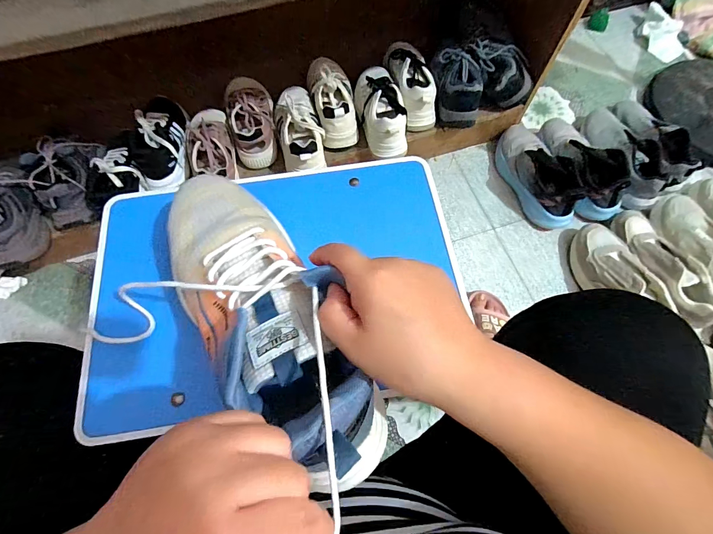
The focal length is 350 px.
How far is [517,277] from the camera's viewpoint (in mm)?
807

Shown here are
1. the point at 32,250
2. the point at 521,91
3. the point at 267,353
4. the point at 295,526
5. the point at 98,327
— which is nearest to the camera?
the point at 295,526

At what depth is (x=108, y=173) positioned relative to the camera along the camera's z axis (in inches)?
26.65

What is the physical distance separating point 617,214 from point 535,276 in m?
0.241

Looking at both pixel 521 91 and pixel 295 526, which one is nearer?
pixel 295 526

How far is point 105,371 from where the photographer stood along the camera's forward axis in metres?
0.302

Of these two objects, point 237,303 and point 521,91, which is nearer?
point 237,303

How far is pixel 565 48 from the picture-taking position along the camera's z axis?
109.2 cm

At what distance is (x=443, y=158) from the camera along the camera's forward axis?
0.939m

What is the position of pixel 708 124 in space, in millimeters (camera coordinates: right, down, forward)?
(942, -381, 943)

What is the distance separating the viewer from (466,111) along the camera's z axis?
78.2 cm

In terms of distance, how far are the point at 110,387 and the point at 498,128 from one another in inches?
37.57

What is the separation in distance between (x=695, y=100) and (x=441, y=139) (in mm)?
722

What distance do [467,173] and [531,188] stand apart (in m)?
0.164

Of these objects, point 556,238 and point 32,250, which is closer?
point 32,250

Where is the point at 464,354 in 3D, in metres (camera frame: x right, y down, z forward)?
(0.059, 0.048, 0.193)

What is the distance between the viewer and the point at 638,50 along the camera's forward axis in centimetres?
107.8

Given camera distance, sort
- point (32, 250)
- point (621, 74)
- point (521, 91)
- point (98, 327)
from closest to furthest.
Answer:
point (98, 327) → point (32, 250) → point (521, 91) → point (621, 74)

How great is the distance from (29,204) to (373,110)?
0.710 m

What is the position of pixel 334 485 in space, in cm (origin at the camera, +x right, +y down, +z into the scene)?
(-1.0, 10.2, 16.4)

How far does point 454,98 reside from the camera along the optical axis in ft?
2.527

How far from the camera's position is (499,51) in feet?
2.517

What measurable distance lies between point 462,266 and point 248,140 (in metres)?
0.542
